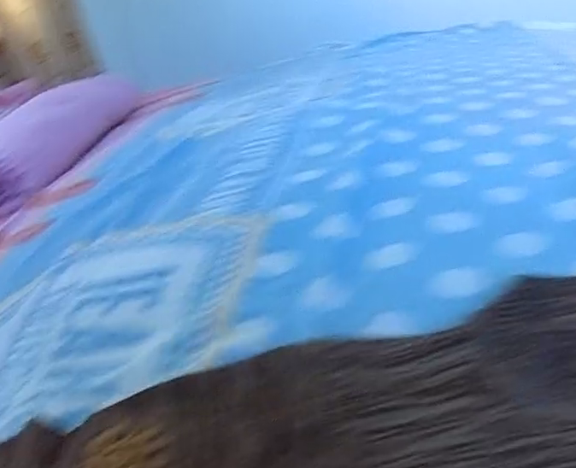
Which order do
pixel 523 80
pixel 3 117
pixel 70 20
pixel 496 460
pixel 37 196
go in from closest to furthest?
pixel 496 460
pixel 523 80
pixel 37 196
pixel 3 117
pixel 70 20

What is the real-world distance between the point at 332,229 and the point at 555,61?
595mm

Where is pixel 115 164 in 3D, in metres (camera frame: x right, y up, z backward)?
(-0.266, 0.117, -0.777)

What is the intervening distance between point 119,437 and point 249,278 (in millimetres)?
149

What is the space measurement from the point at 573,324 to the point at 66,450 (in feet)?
0.94

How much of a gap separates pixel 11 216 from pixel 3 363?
1.383 ft

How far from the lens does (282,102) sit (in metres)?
0.79

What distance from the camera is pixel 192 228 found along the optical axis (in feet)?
1.54

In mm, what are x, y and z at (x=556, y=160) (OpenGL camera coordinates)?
(232, 76, -423)

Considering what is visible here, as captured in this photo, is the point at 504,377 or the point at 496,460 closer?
the point at 496,460

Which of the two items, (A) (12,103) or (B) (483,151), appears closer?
(B) (483,151)

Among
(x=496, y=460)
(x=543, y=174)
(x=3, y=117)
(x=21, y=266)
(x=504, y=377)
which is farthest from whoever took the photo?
(x=3, y=117)

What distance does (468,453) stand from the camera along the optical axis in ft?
0.63

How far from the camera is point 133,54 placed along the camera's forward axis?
2.19m

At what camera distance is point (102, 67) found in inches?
72.45

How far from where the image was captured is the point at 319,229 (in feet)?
1.33

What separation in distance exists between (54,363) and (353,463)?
0.26 m

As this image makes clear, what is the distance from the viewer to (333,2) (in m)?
1.96

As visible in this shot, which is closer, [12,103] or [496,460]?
[496,460]

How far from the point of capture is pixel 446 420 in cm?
21.1

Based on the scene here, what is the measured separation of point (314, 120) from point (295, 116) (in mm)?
48

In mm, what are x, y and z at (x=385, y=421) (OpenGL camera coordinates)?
(43, -84, -221)

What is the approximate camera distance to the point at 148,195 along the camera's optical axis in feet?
1.93
